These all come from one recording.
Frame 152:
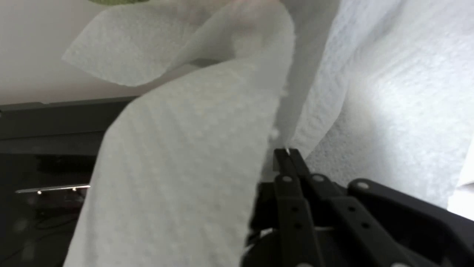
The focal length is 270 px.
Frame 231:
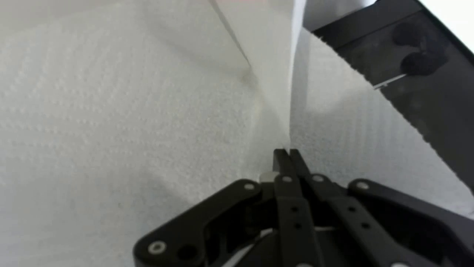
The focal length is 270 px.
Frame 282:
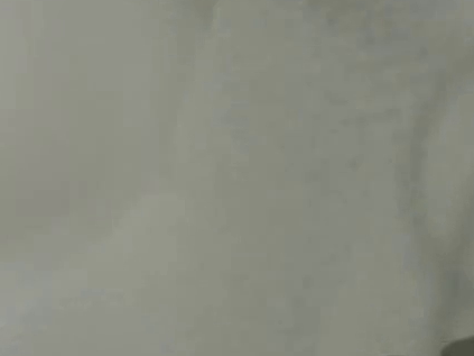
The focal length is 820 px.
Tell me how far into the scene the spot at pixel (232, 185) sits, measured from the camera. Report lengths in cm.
around 28.1 cm
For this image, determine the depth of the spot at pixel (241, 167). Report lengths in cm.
around 27.7 cm
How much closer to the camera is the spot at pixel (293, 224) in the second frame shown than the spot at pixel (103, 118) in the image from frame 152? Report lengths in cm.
11.8 cm
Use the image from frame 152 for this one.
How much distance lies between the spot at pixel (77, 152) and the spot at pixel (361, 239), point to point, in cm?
around 20.3 cm
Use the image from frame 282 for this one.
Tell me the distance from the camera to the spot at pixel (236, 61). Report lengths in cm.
around 27.6 cm
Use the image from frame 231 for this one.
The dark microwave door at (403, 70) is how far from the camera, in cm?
around 19.5 cm
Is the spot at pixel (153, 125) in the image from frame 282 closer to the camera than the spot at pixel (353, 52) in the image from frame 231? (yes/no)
no
